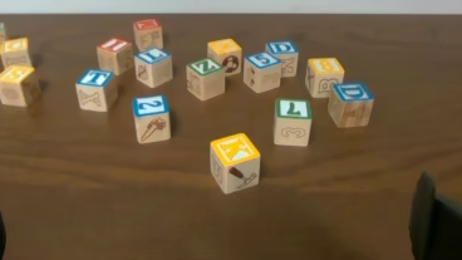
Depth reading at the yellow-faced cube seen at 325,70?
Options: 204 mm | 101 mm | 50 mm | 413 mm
413 mm
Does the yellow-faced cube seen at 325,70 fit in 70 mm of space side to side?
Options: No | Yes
Yes
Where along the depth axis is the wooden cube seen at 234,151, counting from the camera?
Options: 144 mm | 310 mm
310 mm
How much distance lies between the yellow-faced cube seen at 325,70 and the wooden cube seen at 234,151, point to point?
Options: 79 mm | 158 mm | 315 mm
158 mm
